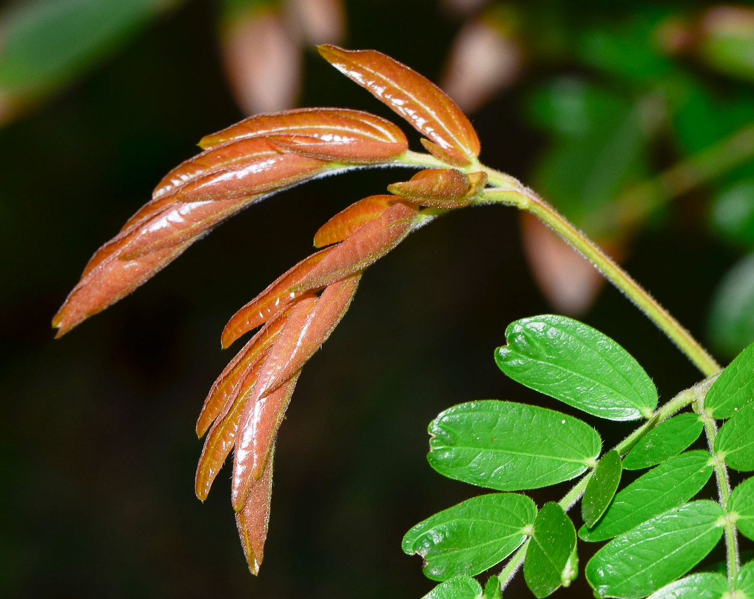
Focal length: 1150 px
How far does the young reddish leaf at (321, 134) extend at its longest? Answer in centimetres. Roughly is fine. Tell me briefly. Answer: around 2 cm
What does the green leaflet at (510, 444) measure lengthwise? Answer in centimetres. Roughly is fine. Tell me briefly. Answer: Somewhere around 2 cm.
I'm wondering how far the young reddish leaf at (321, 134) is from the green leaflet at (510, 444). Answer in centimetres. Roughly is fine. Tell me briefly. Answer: I get 4 cm.
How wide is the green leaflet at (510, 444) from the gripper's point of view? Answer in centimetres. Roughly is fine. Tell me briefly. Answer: Maybe 1 cm.
